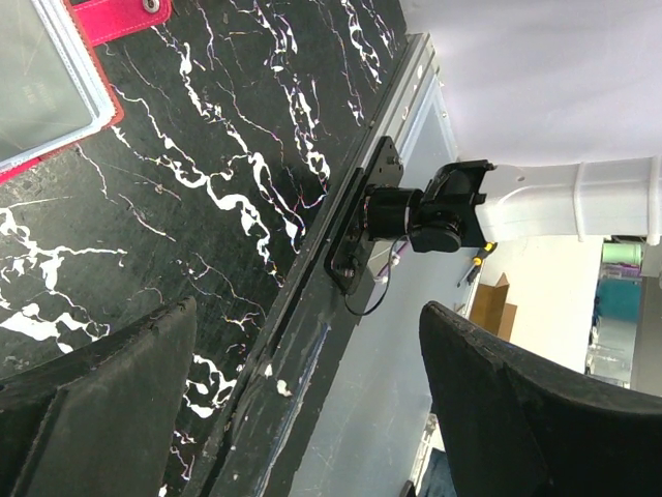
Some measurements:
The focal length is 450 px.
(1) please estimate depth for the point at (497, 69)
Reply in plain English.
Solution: From the lens, the point at (497, 69) is about 649 mm away.
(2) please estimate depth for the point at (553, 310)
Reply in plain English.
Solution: From the lens, the point at (553, 310) is about 2391 mm away.
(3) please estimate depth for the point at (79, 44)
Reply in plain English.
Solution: From the lens, the point at (79, 44) is about 232 mm away.
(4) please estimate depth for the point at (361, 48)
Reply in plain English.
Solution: From the lens, the point at (361, 48) is about 504 mm away.
